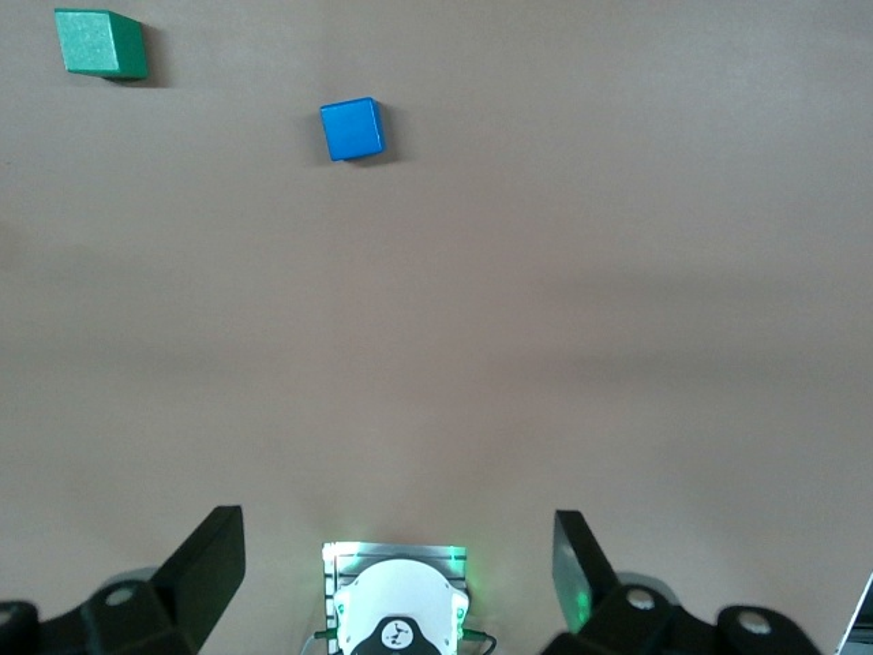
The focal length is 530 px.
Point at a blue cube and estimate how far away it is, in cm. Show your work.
Pixel: (352, 130)
Edge pixels: (325, 135), (383, 123)
Size in pixels = √((383 - 325)² + (135 - 123)²) = 59 px
Real size ≈ 5.5 cm
Distance from the camera = focal length × real size / size in pixels = 530 × 5.5 / 59 = 49.4 cm
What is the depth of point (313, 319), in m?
0.603
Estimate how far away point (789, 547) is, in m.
0.717
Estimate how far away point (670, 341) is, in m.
0.613
